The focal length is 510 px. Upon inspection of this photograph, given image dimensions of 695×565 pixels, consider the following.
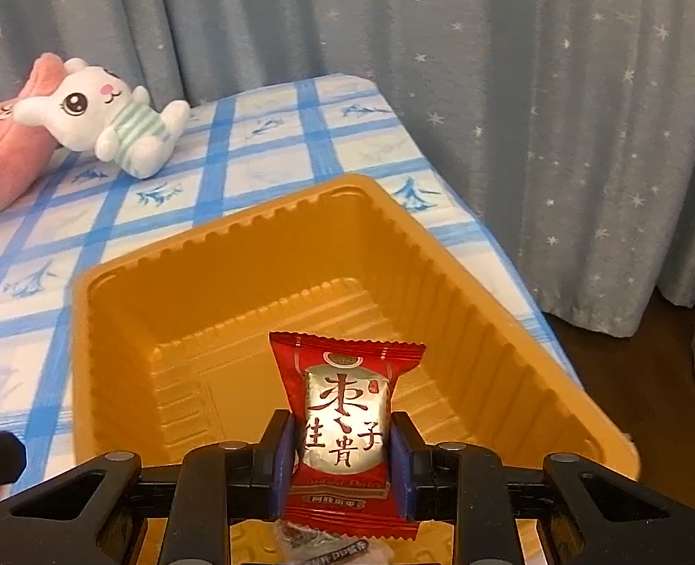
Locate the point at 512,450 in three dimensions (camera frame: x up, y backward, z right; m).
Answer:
(-0.080, -0.231, 0.080)

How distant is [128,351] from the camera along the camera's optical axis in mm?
308

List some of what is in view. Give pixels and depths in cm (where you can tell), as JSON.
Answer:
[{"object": "gold plastic tray", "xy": [204, 272], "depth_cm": 33.8}, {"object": "red date snack packet", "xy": [347, 417], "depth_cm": 13.2}, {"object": "white rabbit plush", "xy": [101, 118], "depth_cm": 49.3}, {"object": "clear-wrapped snack", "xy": [328, 548]}]

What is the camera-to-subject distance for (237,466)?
92 millimetres

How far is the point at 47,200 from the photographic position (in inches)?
22.03

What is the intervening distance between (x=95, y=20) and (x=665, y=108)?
1010 mm

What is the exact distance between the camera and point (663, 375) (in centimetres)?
112.3

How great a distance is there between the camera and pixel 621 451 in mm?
170

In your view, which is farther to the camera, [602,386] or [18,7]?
[602,386]

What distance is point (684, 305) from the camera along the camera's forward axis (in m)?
1.24

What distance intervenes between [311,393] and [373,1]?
763 millimetres

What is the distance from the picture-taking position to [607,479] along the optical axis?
77 millimetres

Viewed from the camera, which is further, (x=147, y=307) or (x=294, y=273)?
(x=294, y=273)

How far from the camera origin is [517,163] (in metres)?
1.00

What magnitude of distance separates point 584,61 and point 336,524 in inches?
39.05

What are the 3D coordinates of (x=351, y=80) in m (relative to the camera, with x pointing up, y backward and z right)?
(0.294, -0.709, 0.007)

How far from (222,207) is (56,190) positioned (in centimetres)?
27.9

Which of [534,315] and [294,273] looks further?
[294,273]
